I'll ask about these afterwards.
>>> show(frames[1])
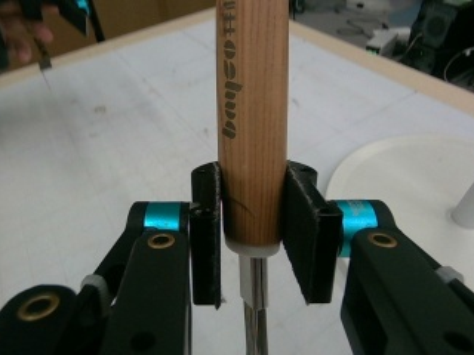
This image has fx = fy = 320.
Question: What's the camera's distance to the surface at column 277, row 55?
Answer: Depth: 0.080 metres.

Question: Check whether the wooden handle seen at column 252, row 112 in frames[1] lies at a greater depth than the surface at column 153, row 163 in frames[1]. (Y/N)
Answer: N

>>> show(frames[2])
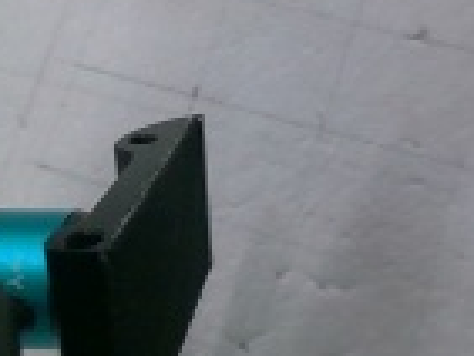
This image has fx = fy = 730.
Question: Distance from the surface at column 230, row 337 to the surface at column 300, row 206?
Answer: Somewhere around 0.024 metres.

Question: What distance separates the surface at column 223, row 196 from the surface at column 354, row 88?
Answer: About 0.028 metres apart.

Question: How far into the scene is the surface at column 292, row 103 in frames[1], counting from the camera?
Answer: Maybe 0.399 metres.

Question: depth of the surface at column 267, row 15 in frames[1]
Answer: The depth is 0.079 metres.

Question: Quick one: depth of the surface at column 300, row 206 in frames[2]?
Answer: Its depth is about 0.120 metres.

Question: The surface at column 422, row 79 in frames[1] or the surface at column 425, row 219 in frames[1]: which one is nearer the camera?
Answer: The surface at column 425, row 219 in frames[1] is nearer the lens.

